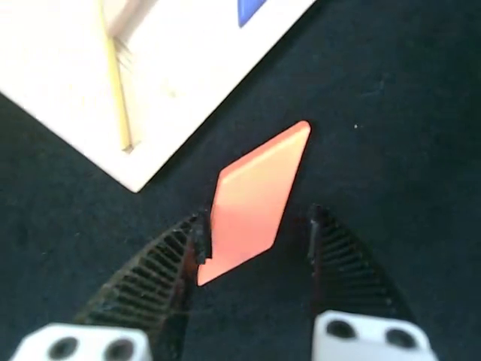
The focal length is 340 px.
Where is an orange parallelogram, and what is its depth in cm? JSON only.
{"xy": [255, 197], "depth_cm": 12.4}
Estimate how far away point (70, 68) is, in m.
0.109
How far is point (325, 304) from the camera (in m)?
0.083
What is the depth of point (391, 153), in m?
0.128
